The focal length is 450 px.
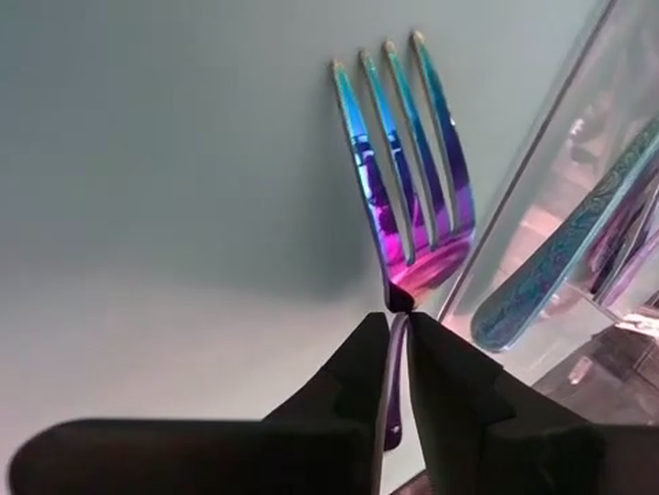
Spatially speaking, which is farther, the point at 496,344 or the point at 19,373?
the point at 496,344

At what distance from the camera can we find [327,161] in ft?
0.29

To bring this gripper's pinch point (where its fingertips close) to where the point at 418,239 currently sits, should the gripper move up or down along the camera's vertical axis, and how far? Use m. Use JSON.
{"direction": "up", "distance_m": 0.022}

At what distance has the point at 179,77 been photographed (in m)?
0.07

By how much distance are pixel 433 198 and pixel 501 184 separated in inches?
1.84

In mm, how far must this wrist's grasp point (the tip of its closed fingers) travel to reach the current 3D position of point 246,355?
37

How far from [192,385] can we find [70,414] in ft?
0.08

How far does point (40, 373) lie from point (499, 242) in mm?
135

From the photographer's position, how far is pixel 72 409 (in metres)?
0.09

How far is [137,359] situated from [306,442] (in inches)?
2.70

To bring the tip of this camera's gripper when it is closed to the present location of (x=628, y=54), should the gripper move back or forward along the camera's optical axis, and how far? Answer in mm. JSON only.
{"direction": "forward", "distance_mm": 21}

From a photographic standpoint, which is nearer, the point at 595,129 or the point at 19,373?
the point at 19,373

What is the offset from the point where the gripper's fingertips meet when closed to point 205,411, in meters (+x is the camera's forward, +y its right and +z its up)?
(0.007, -0.048, -0.022)

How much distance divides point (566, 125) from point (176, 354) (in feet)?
0.42

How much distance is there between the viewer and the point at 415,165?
0.321 feet

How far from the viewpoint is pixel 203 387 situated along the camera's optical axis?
109 mm

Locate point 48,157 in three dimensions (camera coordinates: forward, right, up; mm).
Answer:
(62, -38, 12)

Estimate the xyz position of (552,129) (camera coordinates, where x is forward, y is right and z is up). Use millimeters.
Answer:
(132, 68, 36)

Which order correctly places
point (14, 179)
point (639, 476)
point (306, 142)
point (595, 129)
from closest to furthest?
point (639, 476) < point (14, 179) < point (306, 142) < point (595, 129)

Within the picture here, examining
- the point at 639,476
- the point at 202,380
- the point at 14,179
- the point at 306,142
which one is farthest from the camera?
the point at 202,380

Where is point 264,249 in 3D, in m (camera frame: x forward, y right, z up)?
(0.094, -0.014, 0.000)

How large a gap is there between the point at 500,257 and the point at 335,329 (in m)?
0.07

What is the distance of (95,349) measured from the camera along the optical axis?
0.277 feet

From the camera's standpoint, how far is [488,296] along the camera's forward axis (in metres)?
0.17

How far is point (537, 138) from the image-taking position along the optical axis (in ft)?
0.43

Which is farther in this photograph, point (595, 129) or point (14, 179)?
point (595, 129)

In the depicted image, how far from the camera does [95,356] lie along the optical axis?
0.09 metres
